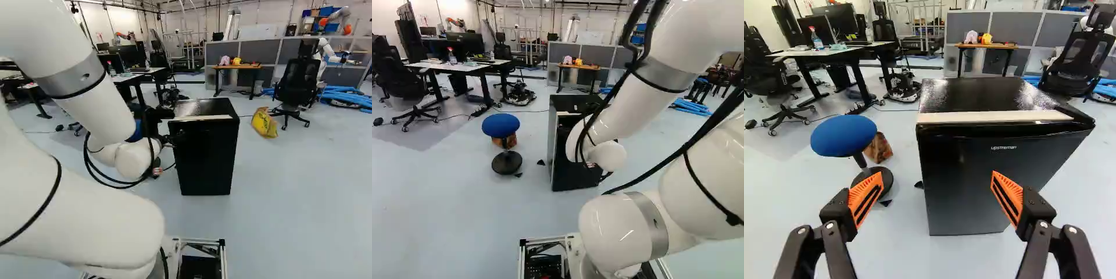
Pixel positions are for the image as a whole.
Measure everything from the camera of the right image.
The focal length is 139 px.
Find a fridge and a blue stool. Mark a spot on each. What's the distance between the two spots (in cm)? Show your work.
Fridge: at (982, 96), depth ≈ 47.6 cm
Blue stool: at (844, 136), depth ≈ 64.8 cm
Offset across the image ≈ 60.5 cm
Depth offset = 64.8 − 47.6 = 17.2 cm
Total distance = √(offset across the image² + depth offset²) = √(60.5² + 17.2²) = 62.9 cm
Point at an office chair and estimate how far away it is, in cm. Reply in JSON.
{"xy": [1073, 66], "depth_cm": 139.3}
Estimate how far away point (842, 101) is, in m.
2.44
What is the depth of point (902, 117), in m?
1.94
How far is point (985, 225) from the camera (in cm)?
76.7
